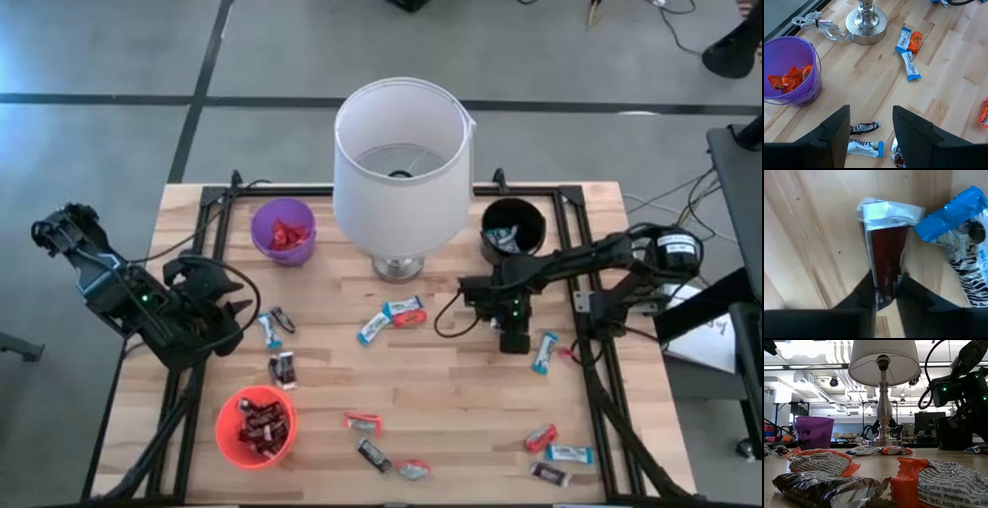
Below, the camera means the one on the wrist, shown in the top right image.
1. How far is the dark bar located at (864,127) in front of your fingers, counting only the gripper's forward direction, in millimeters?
189 mm
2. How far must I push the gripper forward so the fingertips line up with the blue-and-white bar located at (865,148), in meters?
0.150 m
